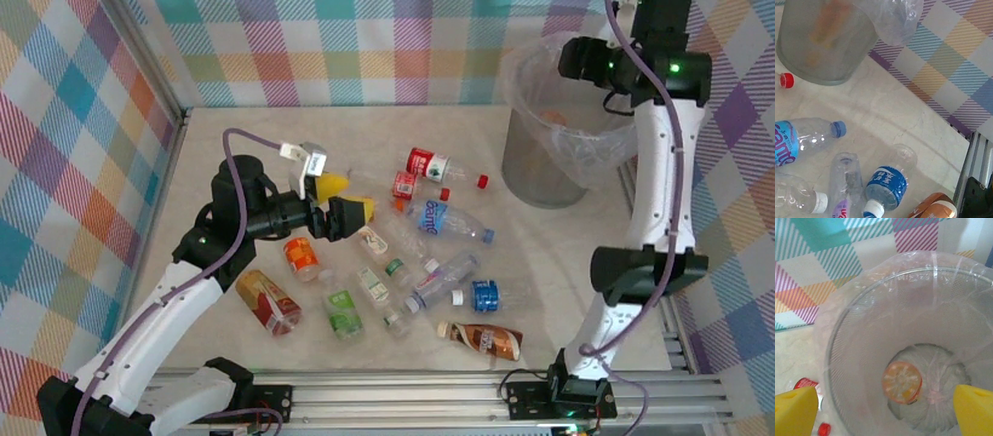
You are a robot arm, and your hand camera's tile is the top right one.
The bin at (831, 18) lies at roughly 18.3 in from the camera.
Projected onto the approach axis, the distance from the fingertips to the small blue bottle at (886, 184) comes to 8.7 in.
To line the gripper up with the small blue bottle at (886, 184), it needs to move 1.0 in to the right.
Seen from the wrist camera, the bin at (831, 18) is offset from the fingertips by 3.0 in to the left.
